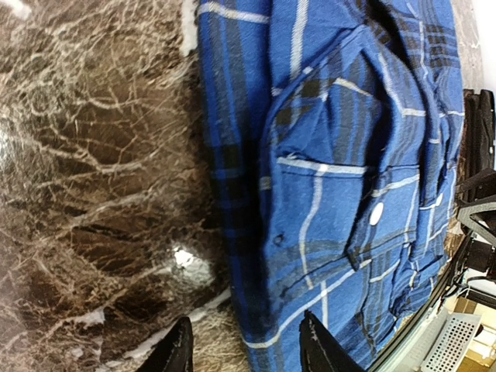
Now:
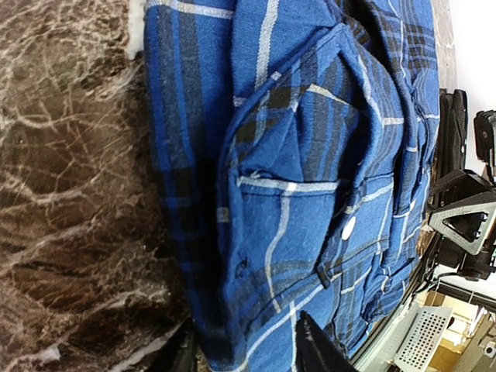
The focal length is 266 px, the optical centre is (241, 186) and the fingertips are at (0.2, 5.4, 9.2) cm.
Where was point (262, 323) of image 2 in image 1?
[296, 295]
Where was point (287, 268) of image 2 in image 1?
[319, 248]
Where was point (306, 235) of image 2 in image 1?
[337, 215]
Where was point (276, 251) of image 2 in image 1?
[309, 229]
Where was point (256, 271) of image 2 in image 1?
[292, 246]
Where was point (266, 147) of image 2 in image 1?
[300, 131]
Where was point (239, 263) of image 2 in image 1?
[276, 236]
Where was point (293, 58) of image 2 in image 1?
[321, 55]
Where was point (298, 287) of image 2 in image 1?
[329, 268]
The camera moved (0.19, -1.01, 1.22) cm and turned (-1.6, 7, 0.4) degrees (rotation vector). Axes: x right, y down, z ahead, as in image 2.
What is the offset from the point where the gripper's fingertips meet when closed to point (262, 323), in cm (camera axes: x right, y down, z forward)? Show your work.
Match in image 1: (296, 295)
Lens distortion: too large to triangulate
Depth ≈ 9.7 cm
Right of the camera ≈ 0.9 cm
Down from the camera ≈ 5.5 cm
Offset = (right, down, depth) - fingertips = (0.9, 5.5, 9.7) - (0.2, 5.4, 9.2) = (0.7, 0.1, 0.5) cm
Would closing now pinch that exact spot? yes
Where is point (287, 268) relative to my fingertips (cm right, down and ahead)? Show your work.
Match in image 1: (319, 248)
Lens distortion: small
Without the rotation = (319, 248) rotated by (1.6, -7, -0.4) degrees = (285, 238)
Shift in y = 238 - 268 = -30 px
Pixels from centre = 238 - 186 = 52 px
Depth = (focal length × move down - pixels from centre × move ahead) / shift = (266 × (-1.01) - 52 × 1.22) / (-30) = (-268.66 - 63.44) / (-30) = -332.1 / (-30) = 11.1 cm
Right of the camera = (x - centre x) × depth / focal length = (287 - 241) × 11.1 / 266 = 1.9 cm
Down from the camera = (y - centre y) × depth / focal length = (268 - 186) × 11.1 / 266 = 3.4 cm
Offset = (right, down, depth) - fingertips = (1.9, 3.4, 11.1) - (0.2, 5.4, 9.2) = (1.7, -2.0, 1.9) cm
Would closing now pinch that exact spot? no
